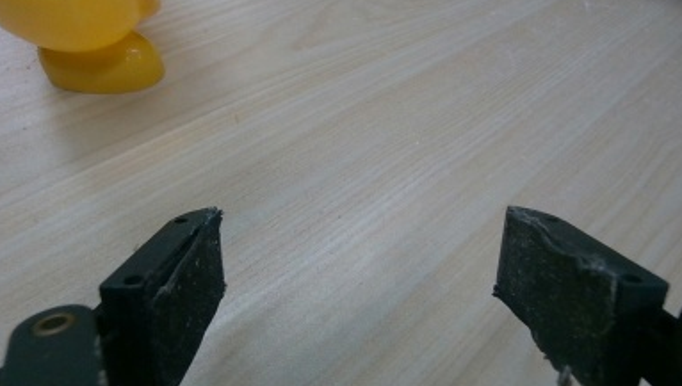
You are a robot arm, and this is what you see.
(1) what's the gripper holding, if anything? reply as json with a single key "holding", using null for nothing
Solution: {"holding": null}
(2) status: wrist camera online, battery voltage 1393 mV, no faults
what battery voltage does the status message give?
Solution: 1393 mV
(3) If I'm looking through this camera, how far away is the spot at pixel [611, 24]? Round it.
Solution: 12 inches.
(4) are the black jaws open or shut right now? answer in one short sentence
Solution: the jaws are open, with a wide gap between them.
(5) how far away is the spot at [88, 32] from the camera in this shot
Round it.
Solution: 5 inches.
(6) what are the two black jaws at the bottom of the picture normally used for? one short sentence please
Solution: they're used for gripping and picking things up.
